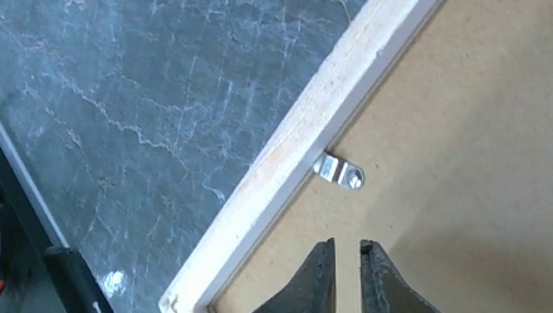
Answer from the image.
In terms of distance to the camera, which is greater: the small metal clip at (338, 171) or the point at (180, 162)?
Seen from the camera, of the small metal clip at (338, 171) and the point at (180, 162) the further one is the point at (180, 162).
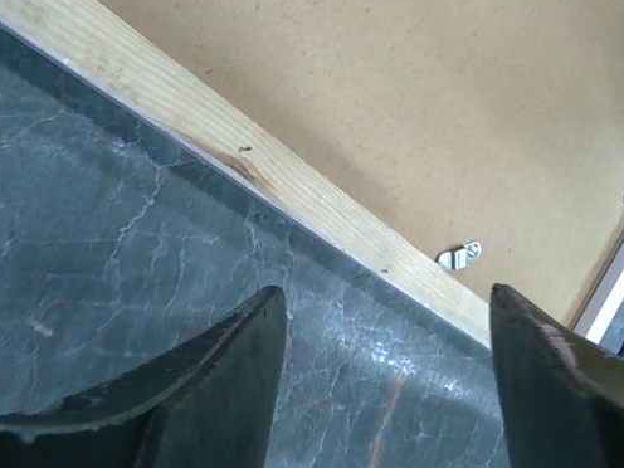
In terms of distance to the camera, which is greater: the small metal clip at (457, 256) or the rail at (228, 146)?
Seen from the camera, of the small metal clip at (457, 256) and the rail at (228, 146) the further one is the small metal clip.
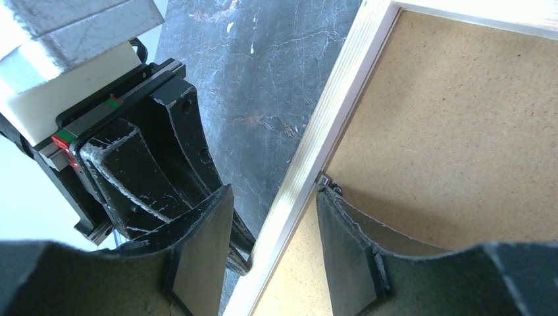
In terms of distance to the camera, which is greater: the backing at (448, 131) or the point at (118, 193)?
Seen from the camera, of the backing at (448, 131) and the point at (118, 193) the further one is the point at (118, 193).
